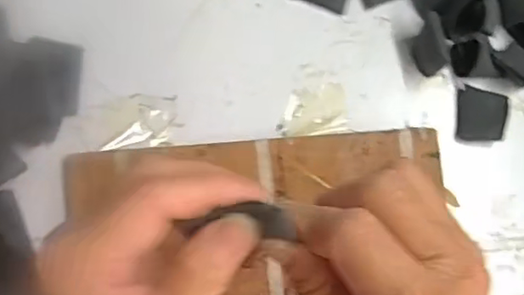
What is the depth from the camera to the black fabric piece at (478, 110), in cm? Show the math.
Edge pixels: (474, 86), (474, 144)
True size across the line of sight ≈ 4.4 cm
Size in pixels = 144 - 86 = 58 px
Focal length ≈ 590 px
Distance = focal length · true size / size in pixels = 590 · 4.4 / 58 = 44.8 cm
